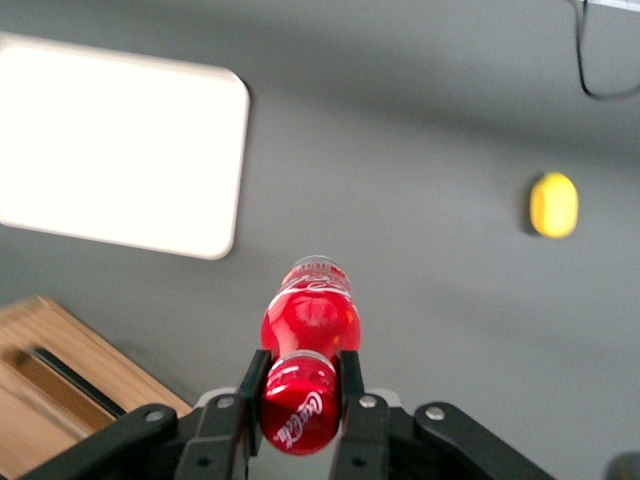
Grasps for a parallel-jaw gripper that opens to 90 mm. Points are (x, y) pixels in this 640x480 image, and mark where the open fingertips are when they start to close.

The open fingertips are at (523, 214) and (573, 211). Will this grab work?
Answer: Yes

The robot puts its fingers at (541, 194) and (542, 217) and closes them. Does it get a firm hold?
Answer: No

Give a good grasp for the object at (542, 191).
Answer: [[520, 207], [577, 200]]

